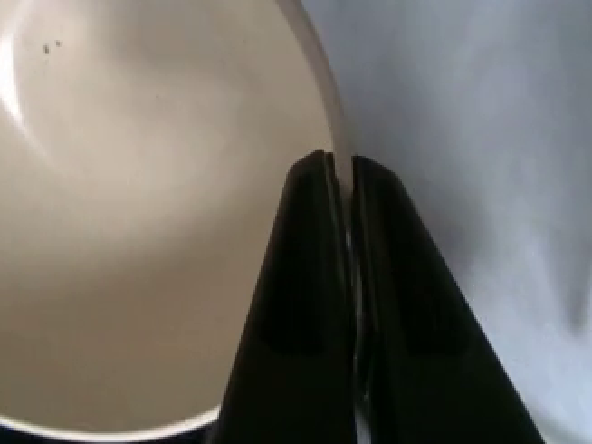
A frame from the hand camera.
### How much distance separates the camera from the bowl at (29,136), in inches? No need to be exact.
roughly 8 in

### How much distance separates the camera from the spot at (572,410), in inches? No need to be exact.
roughly 28 in

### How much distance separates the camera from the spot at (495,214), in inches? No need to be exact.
roughly 26 in

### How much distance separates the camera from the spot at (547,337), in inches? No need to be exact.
roughly 27 in

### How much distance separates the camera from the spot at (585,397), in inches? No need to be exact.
roughly 27 in

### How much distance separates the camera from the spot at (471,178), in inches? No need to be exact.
roughly 26 in

